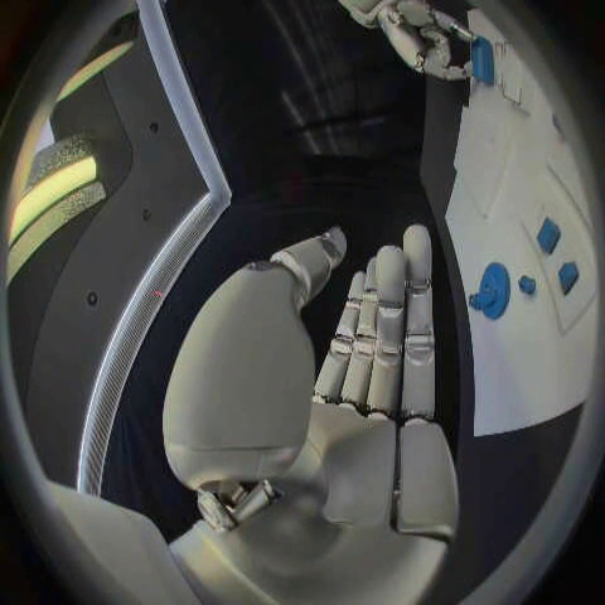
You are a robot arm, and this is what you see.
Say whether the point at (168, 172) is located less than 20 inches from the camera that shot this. No.
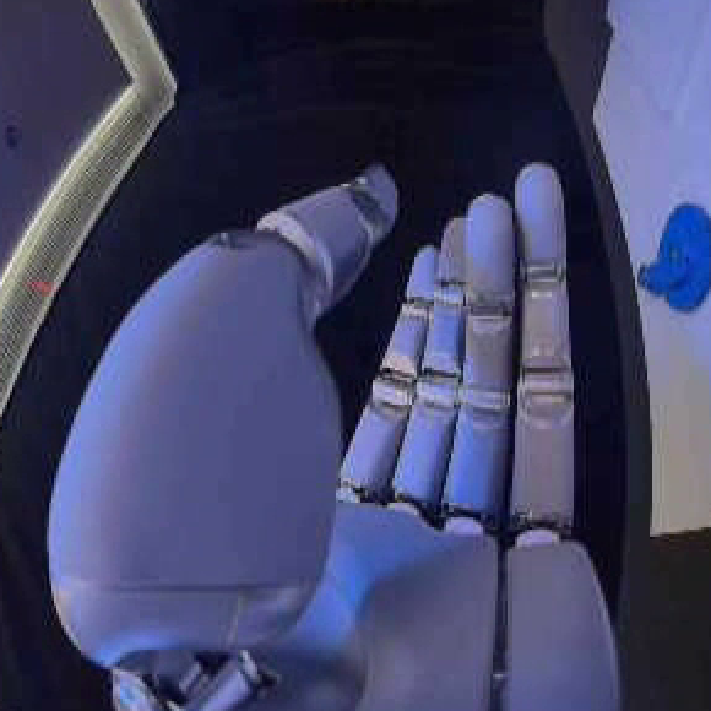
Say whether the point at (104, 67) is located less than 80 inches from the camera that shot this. Yes.
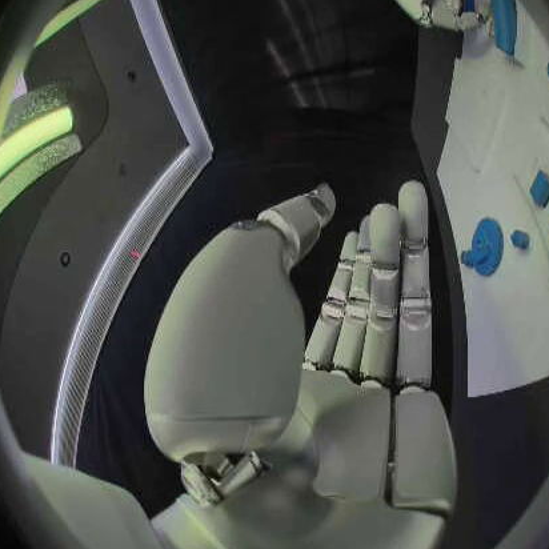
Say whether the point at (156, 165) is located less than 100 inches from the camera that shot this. Yes.
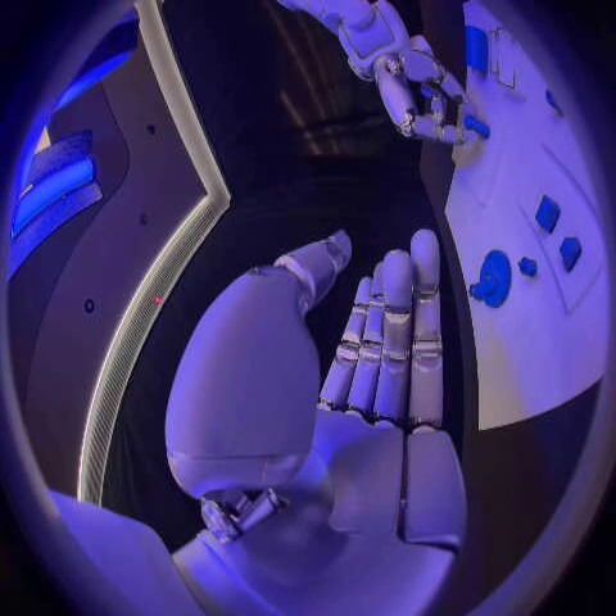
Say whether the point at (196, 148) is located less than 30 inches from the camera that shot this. No.
